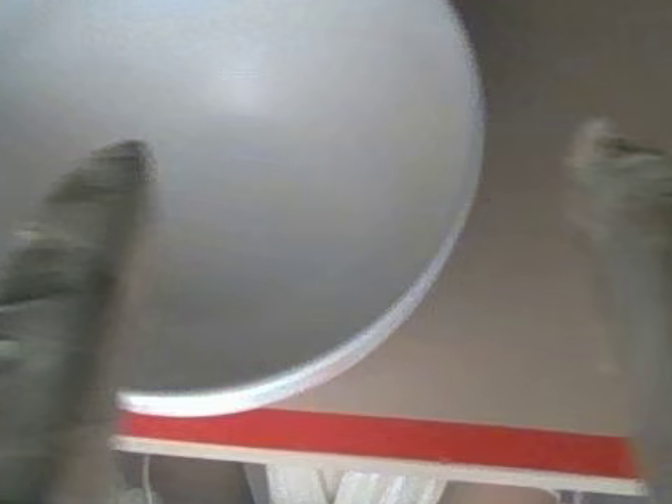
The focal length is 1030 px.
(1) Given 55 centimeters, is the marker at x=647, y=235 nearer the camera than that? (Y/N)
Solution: No marker in view.
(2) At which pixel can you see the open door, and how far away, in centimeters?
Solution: Open door not found.
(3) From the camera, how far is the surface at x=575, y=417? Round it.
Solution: 24 centimeters.
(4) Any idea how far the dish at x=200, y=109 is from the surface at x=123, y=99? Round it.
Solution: 2 centimeters.
